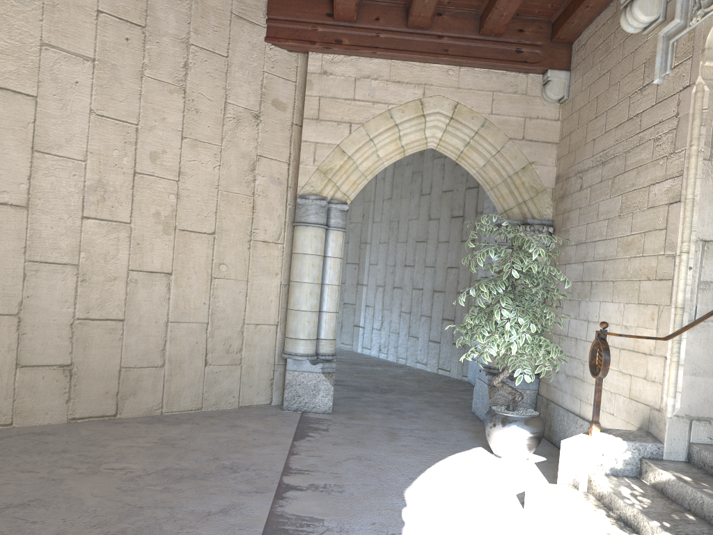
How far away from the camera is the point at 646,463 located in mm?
3083

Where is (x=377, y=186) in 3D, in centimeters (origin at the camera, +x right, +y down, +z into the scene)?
(33, -176, 987)

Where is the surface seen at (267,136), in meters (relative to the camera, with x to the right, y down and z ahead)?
(-0.72, -1.29, 4.99)

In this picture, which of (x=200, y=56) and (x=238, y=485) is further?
(x=200, y=56)

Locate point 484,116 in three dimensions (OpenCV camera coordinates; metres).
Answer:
(1.06, -1.48, 5.10)

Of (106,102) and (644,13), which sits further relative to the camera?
(106,102)

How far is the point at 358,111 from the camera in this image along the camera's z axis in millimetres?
5066

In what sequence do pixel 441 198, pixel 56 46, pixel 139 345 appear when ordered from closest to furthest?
pixel 56 46
pixel 139 345
pixel 441 198

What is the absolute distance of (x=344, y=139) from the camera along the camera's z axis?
16.6ft

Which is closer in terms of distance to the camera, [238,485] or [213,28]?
[238,485]

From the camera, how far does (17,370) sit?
12.6ft

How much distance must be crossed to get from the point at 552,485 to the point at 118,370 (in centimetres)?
291

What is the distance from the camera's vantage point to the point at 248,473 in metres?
3.34

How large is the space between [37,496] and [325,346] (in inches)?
108

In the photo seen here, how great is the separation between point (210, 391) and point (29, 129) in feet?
7.24

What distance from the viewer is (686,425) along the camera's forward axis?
314 cm

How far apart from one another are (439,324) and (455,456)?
4285 mm

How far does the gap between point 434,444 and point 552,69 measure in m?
3.12

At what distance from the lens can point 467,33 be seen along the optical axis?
195 inches

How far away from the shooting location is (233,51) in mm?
4721

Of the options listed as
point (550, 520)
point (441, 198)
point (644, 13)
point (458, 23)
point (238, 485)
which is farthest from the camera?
point (441, 198)

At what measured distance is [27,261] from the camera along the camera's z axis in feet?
12.6

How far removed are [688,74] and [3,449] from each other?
4.18 m
